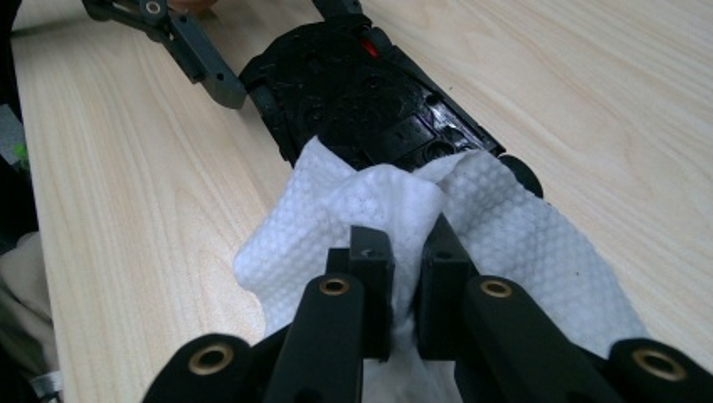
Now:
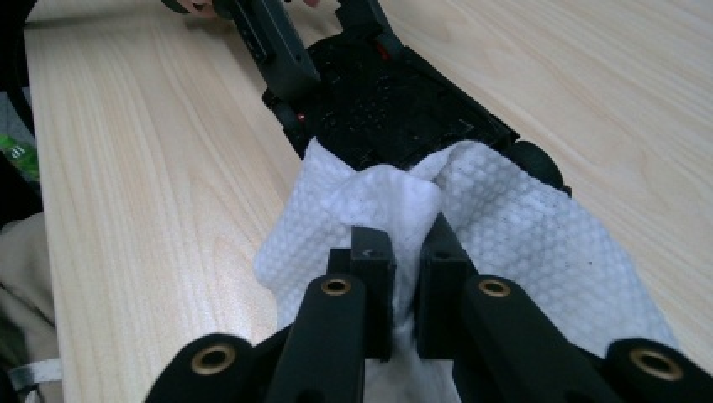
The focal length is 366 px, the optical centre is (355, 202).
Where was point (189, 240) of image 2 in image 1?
[175, 253]
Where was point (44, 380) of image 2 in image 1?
[61, 385]
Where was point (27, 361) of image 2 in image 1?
[47, 371]
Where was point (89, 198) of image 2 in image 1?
[81, 216]
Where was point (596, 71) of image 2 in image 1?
[581, 49]
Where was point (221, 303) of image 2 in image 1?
[206, 313]
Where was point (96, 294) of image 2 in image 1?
[91, 310]
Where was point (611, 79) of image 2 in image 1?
[597, 57]
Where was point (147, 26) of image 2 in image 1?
[128, 34]
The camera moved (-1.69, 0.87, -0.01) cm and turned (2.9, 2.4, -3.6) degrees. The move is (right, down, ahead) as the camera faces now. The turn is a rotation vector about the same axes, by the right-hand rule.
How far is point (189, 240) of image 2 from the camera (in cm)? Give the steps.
Same point in image 1: (175, 253)
Lens distortion: small
With the camera's turn undone = (175, 253) rotated by (-2.9, -2.4, 3.6) degrees = (151, 261)
Disparity in x = 151 - 189 = -38 px
Pixels from centre = 151 - 355 = -204 px
Depth = (focal length * move right - pixels from centre * move ahead) / disparity = (366 * (-1.69) - (-204) * (-0.01)) / (-38) = (-618.54 - 2.04) / (-38) = -620.58 / (-38) = 16.3 cm
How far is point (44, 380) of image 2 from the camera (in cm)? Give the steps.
Same point in image 1: (61, 385)
Lens distortion: small
With the camera's turn undone = (61, 385) rotated by (-2.9, -2.4, 3.6) degrees = (14, 395)
Disparity in x = 14 - 44 = -30 px
Pixels from centre = 14 - 355 = -341 px
Depth = (focal length * move right - pixels from centre * move ahead) / disparity = (366 * (-1.69) - (-341) * (-0.01)) / (-30) = (-618.54 - 3.41) / (-30) = -621.95 / (-30) = 20.7 cm
